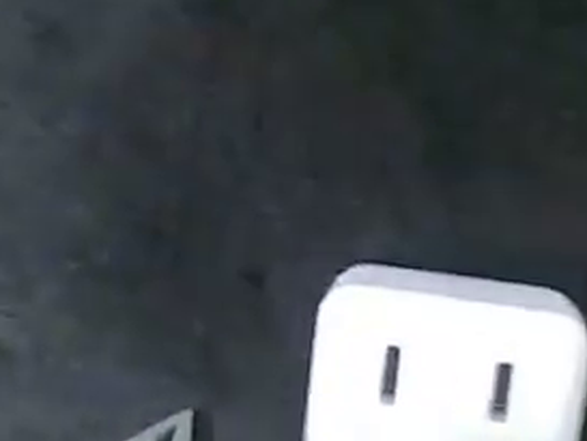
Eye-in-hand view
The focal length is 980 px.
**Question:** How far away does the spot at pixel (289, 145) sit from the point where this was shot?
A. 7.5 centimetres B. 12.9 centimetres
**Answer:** B. 12.9 centimetres

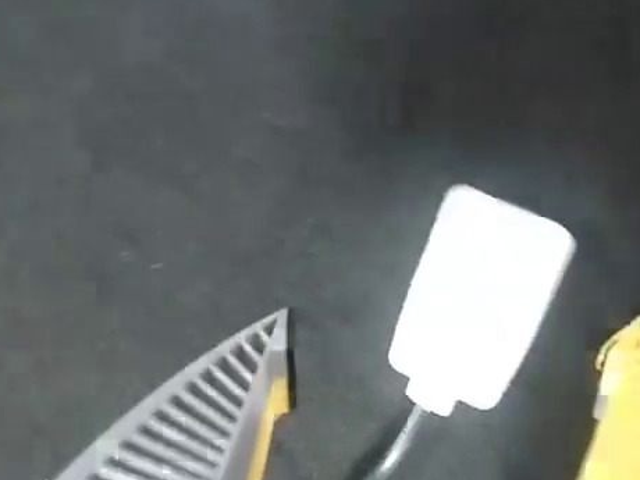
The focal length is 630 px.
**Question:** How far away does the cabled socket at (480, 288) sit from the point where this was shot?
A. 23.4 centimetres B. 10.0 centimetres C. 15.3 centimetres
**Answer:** C. 15.3 centimetres

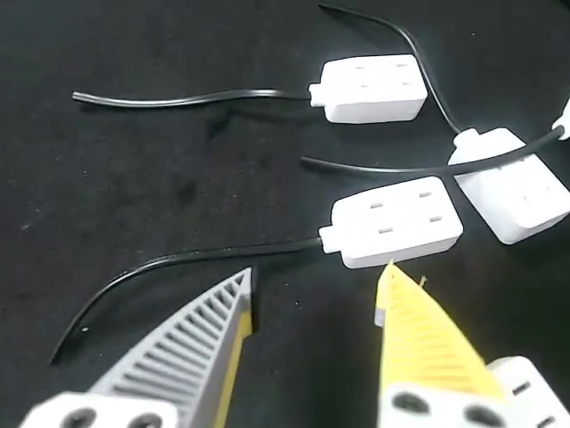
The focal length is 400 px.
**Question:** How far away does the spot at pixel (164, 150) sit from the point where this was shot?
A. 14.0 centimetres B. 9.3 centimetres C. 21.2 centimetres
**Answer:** C. 21.2 centimetres

